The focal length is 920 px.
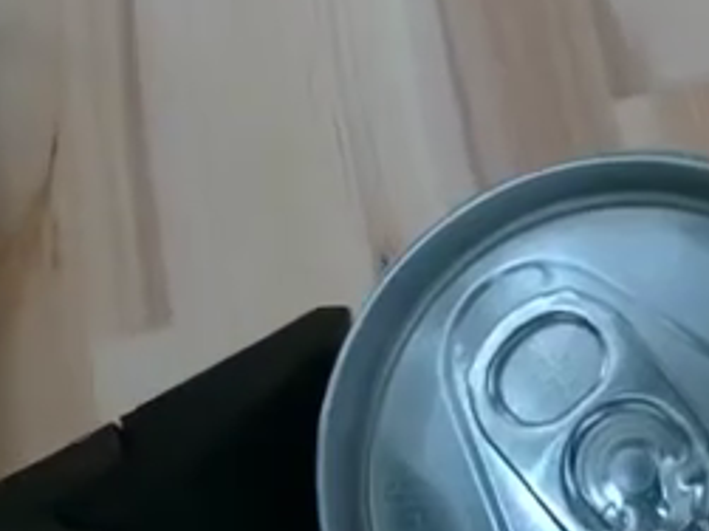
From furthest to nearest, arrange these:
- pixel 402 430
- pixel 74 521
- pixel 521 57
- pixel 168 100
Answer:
pixel 168 100 > pixel 521 57 > pixel 402 430 > pixel 74 521

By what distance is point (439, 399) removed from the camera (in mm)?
86

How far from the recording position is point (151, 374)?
8.86 inches

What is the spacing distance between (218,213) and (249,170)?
0.012 metres

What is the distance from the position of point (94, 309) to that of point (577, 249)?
0.554 ft

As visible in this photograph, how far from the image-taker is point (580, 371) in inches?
3.25

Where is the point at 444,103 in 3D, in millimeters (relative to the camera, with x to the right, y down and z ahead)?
(22, -38, 214)

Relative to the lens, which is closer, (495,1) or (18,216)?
(495,1)

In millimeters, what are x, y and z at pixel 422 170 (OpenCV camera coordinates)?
(16, -22, 213)

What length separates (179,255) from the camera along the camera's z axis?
0.229m

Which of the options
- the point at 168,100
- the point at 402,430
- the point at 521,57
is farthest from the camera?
the point at 168,100

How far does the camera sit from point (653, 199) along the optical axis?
0.083 metres

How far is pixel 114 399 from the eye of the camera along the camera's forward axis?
22.7cm

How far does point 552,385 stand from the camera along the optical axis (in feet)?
0.272

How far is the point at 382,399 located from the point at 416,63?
0.144m

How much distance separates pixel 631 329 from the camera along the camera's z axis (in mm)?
82

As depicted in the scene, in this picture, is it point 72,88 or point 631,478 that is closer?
point 631,478

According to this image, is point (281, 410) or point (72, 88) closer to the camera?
point (281, 410)

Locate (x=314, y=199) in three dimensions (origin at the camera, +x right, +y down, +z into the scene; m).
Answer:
(-0.008, -0.016, 0.220)

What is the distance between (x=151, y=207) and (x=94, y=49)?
0.046 meters

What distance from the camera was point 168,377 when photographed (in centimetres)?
22.4

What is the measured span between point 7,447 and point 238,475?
0.559ft
